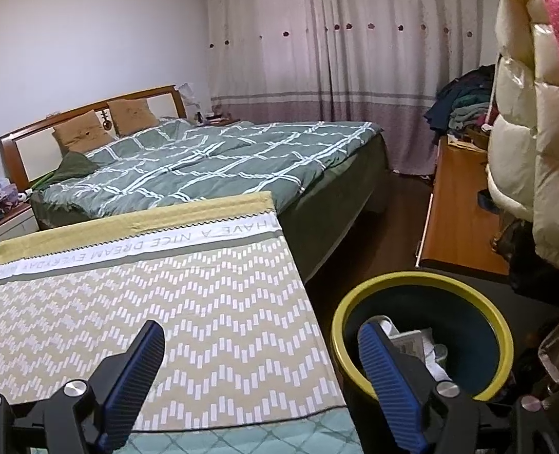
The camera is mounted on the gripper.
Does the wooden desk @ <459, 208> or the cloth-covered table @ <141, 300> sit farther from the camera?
wooden desk
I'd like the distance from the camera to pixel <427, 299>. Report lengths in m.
0.416
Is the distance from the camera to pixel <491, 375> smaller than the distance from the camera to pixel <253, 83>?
Yep
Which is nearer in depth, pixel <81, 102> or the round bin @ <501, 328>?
round bin @ <501, 328>
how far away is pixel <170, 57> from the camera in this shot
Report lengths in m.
2.903
